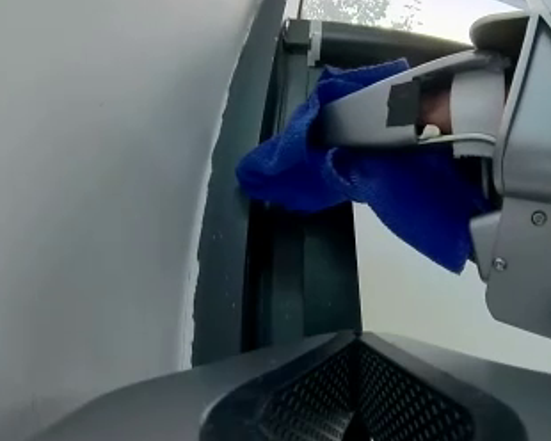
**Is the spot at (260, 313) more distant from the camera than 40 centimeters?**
No.

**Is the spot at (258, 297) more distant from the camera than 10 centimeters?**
Yes.

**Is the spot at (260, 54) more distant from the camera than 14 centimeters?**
Yes.

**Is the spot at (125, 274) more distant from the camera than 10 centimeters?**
Yes.

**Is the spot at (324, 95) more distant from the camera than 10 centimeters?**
Yes.

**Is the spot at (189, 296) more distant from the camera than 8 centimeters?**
Yes.

